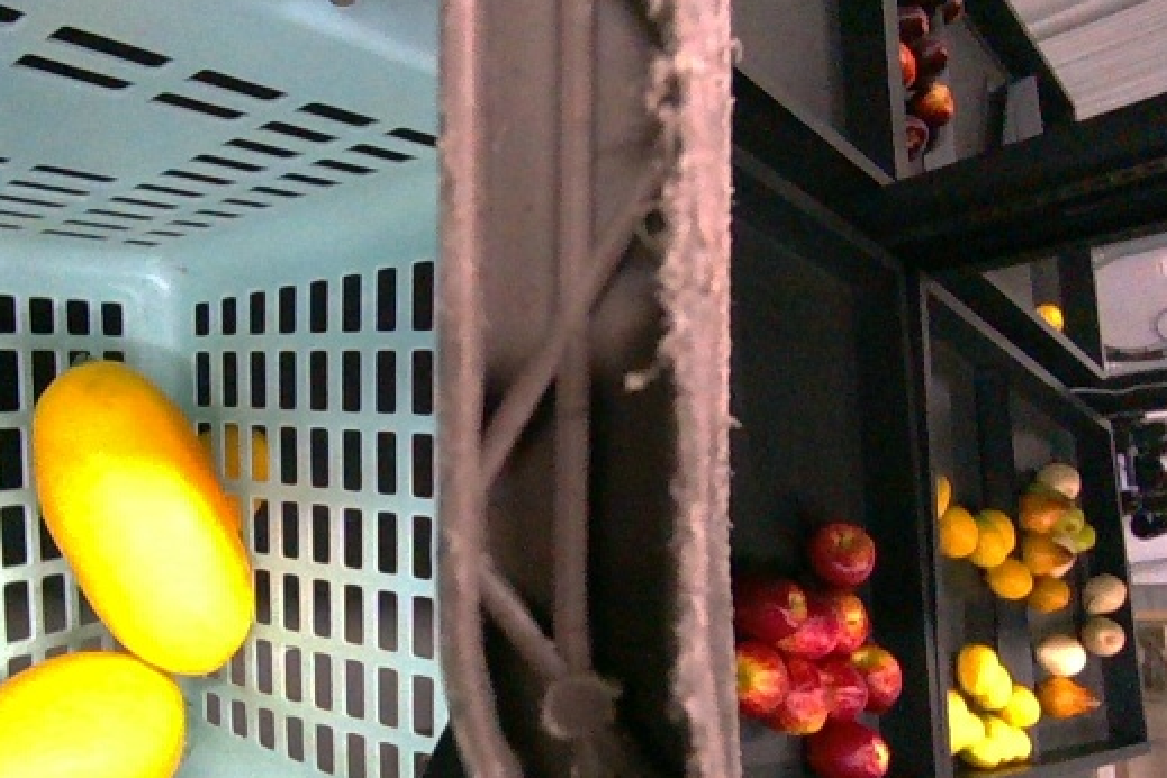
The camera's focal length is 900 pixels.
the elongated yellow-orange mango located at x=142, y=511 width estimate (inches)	2.2
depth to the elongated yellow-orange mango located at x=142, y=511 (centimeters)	28.7
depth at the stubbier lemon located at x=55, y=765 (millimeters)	273
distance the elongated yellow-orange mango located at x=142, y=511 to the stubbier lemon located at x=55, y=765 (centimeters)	8.1
